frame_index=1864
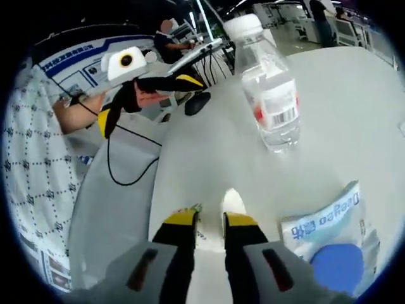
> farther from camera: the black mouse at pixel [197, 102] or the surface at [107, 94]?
black mouse at pixel [197, 102]
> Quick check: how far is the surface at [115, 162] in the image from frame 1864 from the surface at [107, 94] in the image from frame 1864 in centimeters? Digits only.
17.1
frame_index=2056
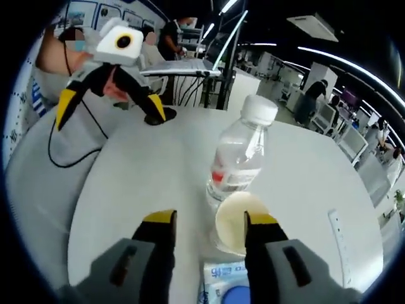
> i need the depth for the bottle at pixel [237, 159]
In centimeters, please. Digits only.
13.1
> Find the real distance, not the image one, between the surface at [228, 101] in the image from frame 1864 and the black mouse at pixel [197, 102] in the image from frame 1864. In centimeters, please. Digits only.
10.1
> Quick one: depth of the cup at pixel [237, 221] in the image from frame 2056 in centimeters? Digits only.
12.1
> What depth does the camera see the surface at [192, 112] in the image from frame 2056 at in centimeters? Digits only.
43.8
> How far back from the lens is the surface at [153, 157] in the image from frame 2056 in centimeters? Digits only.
26.7
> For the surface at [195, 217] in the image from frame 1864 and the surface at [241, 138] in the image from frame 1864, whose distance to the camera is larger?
surface at [241, 138] in the image from frame 1864
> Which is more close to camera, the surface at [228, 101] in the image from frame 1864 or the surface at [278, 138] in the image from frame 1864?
surface at [278, 138] in the image from frame 1864
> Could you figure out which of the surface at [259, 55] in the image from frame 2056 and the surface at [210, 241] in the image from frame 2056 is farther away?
surface at [259, 55] in the image from frame 2056
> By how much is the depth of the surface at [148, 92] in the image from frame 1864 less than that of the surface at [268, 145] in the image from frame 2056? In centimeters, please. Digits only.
15.3
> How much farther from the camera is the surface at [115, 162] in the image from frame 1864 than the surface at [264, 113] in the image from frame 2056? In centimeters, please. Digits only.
16.7
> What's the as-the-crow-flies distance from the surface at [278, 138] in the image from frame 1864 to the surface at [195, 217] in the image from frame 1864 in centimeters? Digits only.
12.8
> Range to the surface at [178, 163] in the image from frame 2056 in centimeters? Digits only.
26.9
